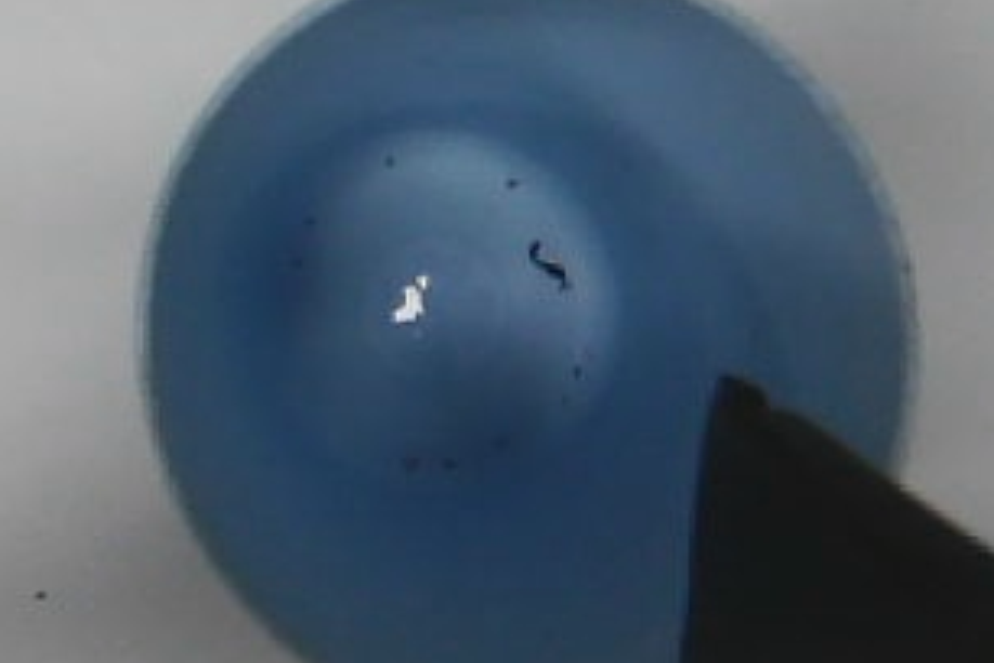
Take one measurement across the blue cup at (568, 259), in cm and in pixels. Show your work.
Real size ≈ 7.5 cm
Edge pixels: (262, 617), (759, 37)
Size in pixels = √((759 - 262)² + (617 - 37)²) = 764 px
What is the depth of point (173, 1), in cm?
23.7
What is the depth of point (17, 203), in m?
0.234
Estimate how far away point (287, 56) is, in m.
0.172
